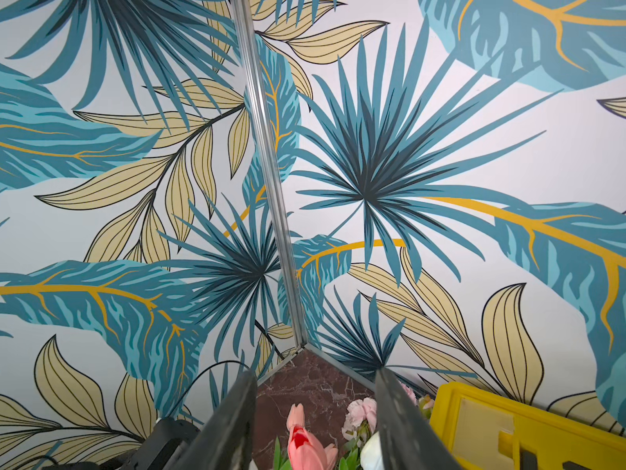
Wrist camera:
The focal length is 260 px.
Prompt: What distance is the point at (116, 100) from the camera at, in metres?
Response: That's 0.509 m.

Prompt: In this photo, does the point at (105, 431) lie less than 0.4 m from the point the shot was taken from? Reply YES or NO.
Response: NO

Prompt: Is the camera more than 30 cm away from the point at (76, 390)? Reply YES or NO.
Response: YES

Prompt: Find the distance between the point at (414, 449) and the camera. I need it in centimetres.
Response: Depth: 6.1 cm.

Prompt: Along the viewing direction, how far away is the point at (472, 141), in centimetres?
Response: Close to 40.5 cm.

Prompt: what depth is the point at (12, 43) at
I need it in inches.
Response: Its depth is about 16.3 in.

